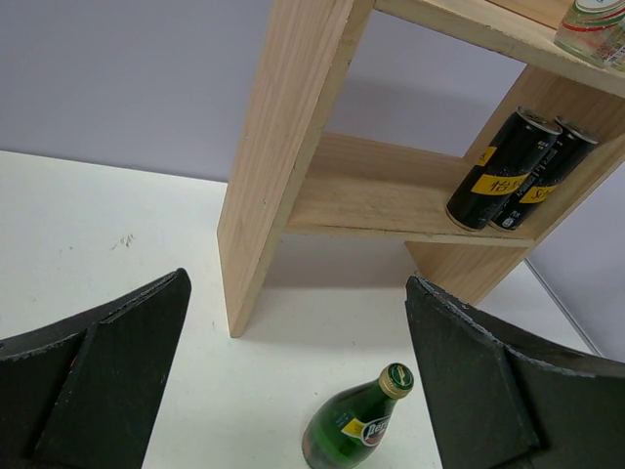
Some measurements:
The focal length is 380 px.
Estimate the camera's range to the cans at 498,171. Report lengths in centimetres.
43.2 centimetres
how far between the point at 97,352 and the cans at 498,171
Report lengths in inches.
17.5 inches
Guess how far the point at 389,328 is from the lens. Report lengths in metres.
0.615 metres
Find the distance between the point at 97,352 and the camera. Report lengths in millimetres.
89 millimetres
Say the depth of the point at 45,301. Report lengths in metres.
0.460 metres
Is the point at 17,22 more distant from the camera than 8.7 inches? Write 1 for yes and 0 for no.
1
